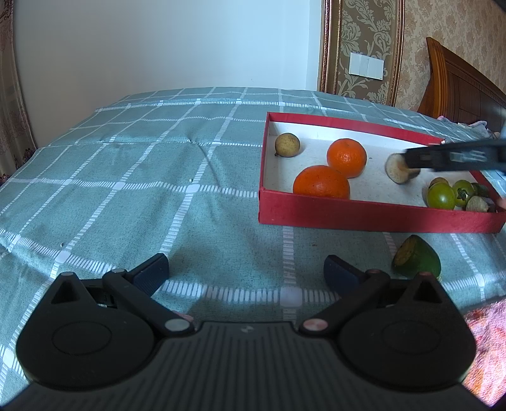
Q: Point to the light switch, then give the depth in centimetres.
A: (365, 64), 72.7cm
Q: Locate the red box and estimate the distance from the camera (centimetres).
A: (348, 212), 16.6cm
Q: Locate a teal checked cover with one point.
A: (157, 176)
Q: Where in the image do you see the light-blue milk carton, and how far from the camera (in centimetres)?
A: not in frame
